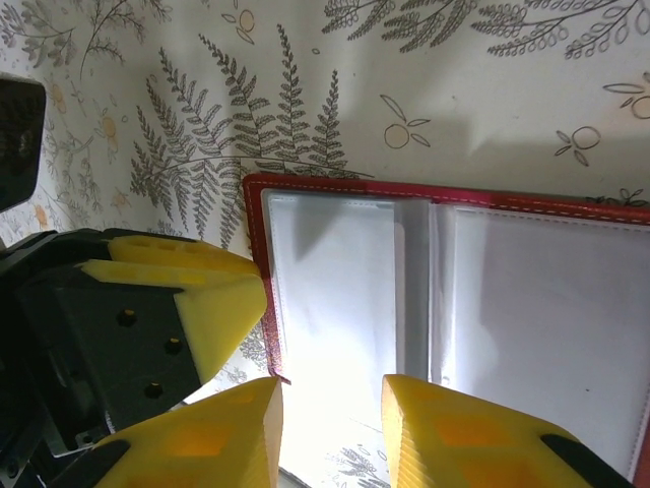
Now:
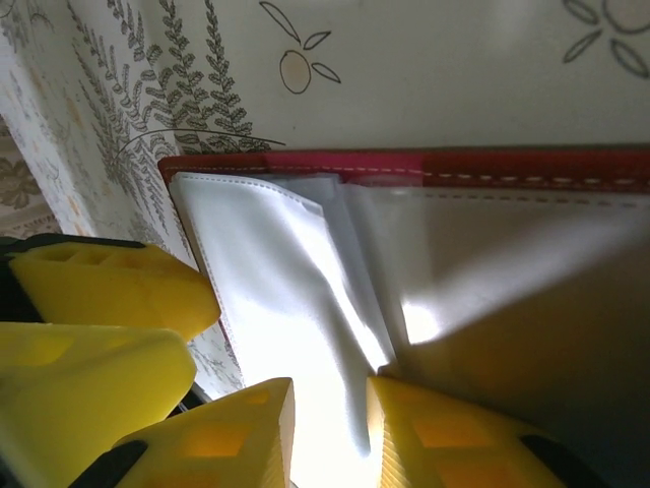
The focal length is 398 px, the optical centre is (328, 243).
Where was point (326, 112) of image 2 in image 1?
[414, 161]
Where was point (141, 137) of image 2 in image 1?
[207, 159]
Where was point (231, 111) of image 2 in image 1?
[329, 151]
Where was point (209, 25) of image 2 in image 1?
[329, 98]
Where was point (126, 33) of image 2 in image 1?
[231, 85]
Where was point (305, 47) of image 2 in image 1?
[409, 124]
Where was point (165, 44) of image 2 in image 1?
[275, 100]
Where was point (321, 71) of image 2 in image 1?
[417, 139]
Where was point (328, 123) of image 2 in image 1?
[414, 167]
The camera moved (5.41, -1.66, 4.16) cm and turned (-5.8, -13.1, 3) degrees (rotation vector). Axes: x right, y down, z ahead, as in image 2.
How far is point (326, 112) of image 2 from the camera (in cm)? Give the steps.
Same point in image 1: (414, 161)
Lens distortion: small
Without the rotation = (414, 161) rotated by (5.8, 13.1, -3) degrees = (514, 102)
Shift in x = 514 - 326 = 188 px
Pixels from centre = 514 - 328 = 186 px
Depth = (focal length · move right - pixels from centre · move ahead) / shift = (398 · 5.41 - 186 · 4.16) / 188 = (2153.18 - 773.76) / 188 = 1379.42 / 188 = 7.3 cm
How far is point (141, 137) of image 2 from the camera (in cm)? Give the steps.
Same point in image 1: (207, 159)
Lens distortion: small
Without the rotation = (207, 159) rotated by (5.8, 13.1, -3) degrees = (295, 124)
Shift in x = 295 - 141 = 154 px
Pixels from centre = 295 - 328 = -33 px
Depth = (focal length · move right - pixels from centre · move ahead) / shift = (398 · 5.41 - (-33) · 4.16) / 154 = (2153.18 - (-137.28)) / 154 = 2290.46 / 154 = 14.9 cm
